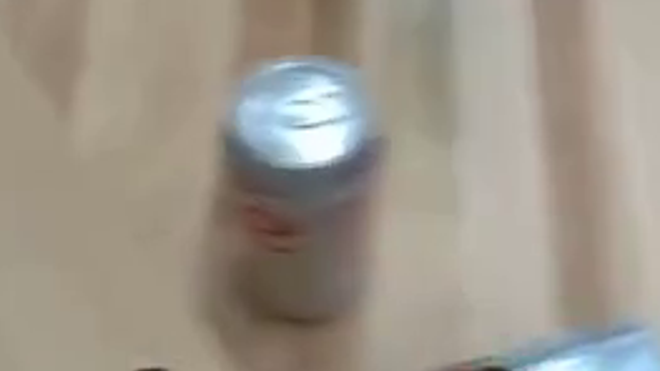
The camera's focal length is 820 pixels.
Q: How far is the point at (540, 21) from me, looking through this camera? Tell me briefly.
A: Roughly 507mm from the viewpoint.
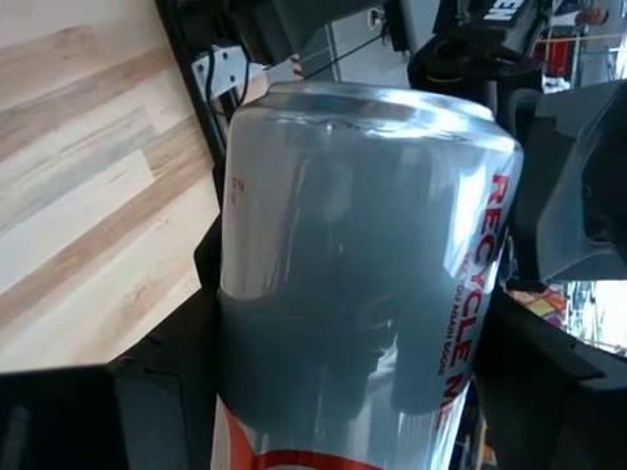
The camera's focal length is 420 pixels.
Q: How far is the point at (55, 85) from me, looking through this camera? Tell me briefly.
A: Roughly 377mm from the viewpoint.
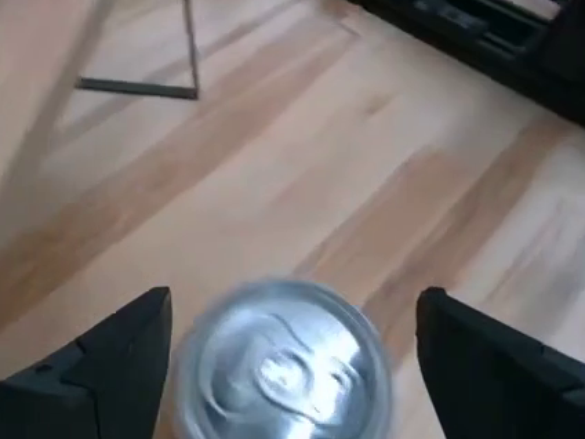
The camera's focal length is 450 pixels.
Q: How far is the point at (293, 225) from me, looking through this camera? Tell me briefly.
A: Roughly 284mm from the viewpoint.
